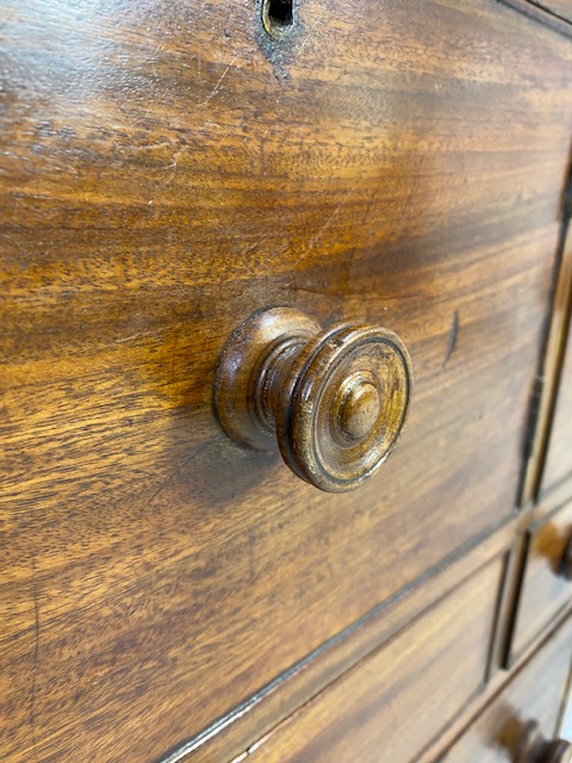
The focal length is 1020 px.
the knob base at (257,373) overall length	0.04 m.
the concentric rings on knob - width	0.05 m.
